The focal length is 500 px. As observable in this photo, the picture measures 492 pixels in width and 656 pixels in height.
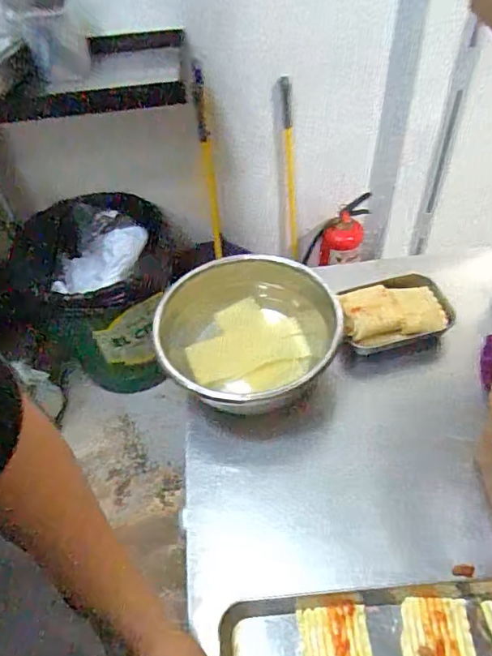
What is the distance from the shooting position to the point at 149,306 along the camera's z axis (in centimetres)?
134.7

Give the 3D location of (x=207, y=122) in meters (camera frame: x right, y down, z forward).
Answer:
(-0.101, -0.534, 1.309)

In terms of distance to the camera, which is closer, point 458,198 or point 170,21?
point 170,21

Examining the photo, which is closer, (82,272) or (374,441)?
(374,441)

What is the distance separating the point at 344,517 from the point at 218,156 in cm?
111.6

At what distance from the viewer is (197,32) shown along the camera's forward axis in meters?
1.071

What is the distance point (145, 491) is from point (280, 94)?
113.9 cm

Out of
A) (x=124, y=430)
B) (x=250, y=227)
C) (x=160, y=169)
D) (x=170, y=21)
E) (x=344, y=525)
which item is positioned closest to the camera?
(x=344, y=525)

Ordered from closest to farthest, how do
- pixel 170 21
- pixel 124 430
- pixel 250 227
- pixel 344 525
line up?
pixel 344 525 < pixel 170 21 < pixel 124 430 < pixel 250 227

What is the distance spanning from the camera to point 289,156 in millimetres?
1499

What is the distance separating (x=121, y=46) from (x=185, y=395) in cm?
95.5

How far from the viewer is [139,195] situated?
1501 mm

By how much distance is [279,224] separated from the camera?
5.625 feet

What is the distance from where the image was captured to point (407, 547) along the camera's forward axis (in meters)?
0.630

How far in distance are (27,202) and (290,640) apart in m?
1.356

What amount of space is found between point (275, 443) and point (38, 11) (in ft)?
3.094

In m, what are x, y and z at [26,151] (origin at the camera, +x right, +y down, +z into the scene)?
(-0.624, -0.502, 1.430)

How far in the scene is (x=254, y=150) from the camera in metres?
1.509

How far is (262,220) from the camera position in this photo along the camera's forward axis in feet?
5.670

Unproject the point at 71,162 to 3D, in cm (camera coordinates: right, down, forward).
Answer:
(-50.5, -47.9, 145.9)

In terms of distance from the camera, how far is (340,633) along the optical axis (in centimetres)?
55.1

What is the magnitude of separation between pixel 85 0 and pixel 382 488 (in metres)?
1.255

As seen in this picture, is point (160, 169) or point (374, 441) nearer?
point (374, 441)
